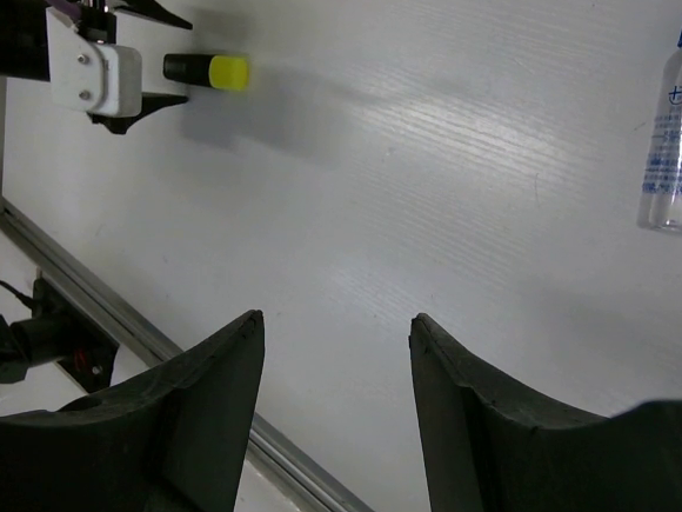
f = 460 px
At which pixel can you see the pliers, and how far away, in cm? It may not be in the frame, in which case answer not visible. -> not visible
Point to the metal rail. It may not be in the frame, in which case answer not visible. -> [109, 294]
